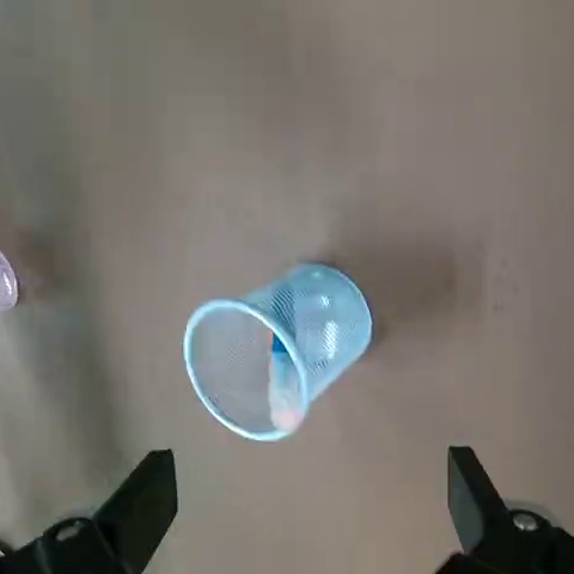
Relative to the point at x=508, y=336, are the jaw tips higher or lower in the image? Lower
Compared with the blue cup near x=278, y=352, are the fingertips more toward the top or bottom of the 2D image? Bottom
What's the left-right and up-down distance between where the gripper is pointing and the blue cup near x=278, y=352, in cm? Left 2.8 centimetres, up 0.6 centimetres
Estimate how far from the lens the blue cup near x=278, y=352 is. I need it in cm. Roughly 26.4 centimetres
